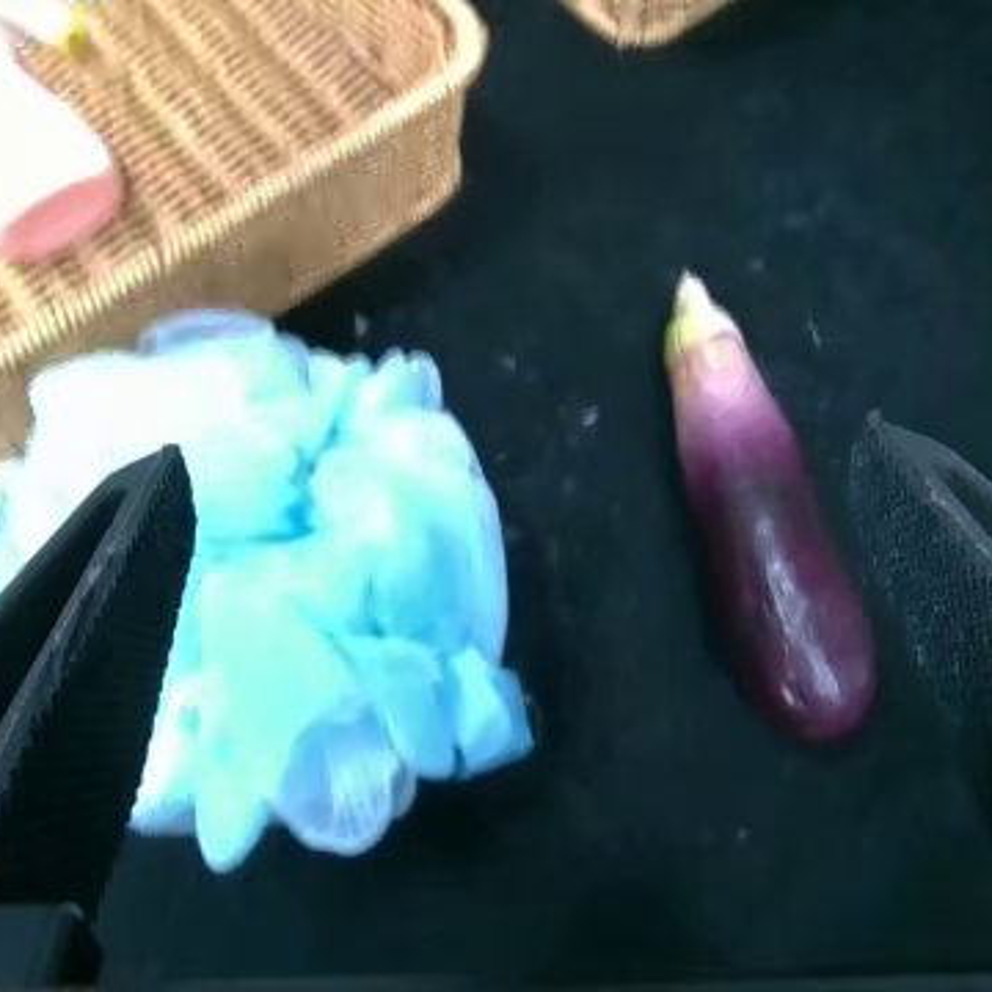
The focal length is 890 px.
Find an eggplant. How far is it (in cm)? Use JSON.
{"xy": [770, 538], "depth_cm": 27.9}
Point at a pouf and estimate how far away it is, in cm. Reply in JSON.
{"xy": [274, 596], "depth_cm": 19.0}
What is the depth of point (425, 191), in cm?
33.6
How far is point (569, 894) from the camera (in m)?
0.267
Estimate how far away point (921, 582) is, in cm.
10.3
